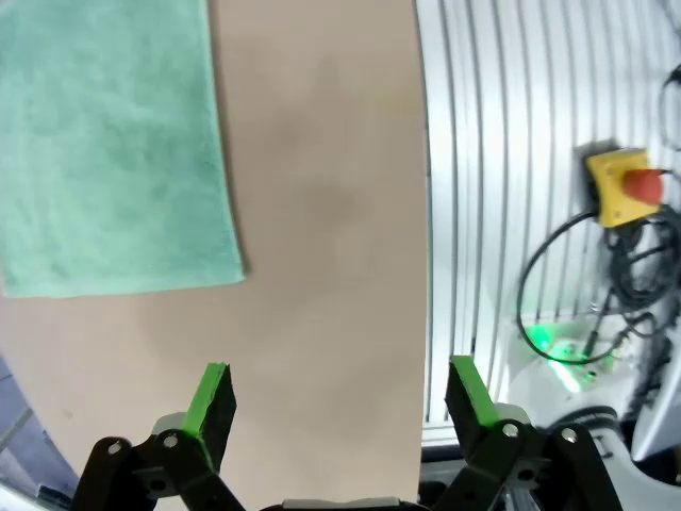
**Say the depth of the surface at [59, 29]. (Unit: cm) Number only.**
24.0

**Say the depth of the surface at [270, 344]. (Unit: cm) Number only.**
34.8

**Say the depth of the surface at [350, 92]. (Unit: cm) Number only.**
25.8

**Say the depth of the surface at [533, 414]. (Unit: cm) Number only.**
43.5

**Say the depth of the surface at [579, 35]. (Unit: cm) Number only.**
32.8

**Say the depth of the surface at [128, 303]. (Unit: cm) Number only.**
34.6

